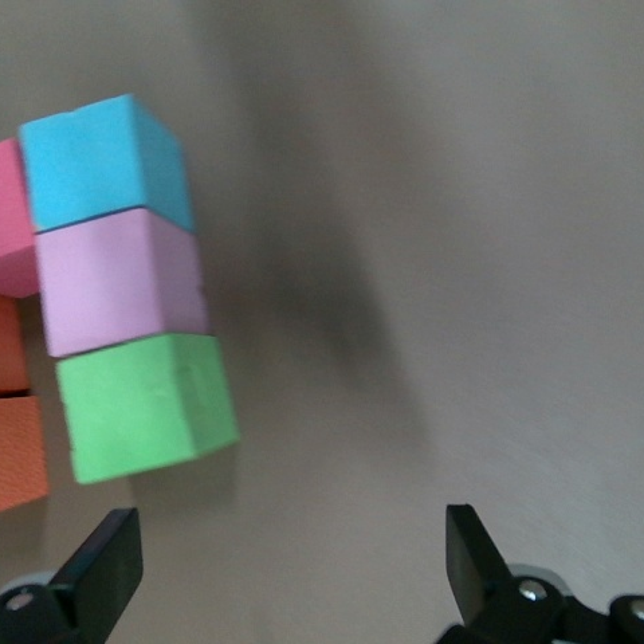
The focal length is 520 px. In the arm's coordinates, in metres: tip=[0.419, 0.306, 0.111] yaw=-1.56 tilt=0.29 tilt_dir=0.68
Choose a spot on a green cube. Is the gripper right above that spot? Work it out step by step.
Green cube: at (144, 409)
Spot straight below the gripper: (347, 458)
Gap right in the picture ≈ -0.085 m
Gap up in the picture ≈ 0.029 m
Picture right, in the arm's axes = (cos(yaw), sin(yaw)) = (cos(-1.56), sin(-1.56)) = (0.011, -1.000)
Picture up, in the arm's axes = (-sin(yaw), cos(yaw)) = (1.000, 0.011)
Move = gap right * picture right + gap up * picture up = -0.085 * (0.011, -1.000) + 0.029 * (1.000, 0.011) = (0.028, 0.085) m
Goal = tip + move = (0.419, 0.306) + (0.028, 0.085) = (0.447, 0.391) m
Distance to move = sqrt(0.028^2 + 0.085^2) = 0.089 m
Lined up (within 0.02 m)? 0.089 >= 0.02, so no
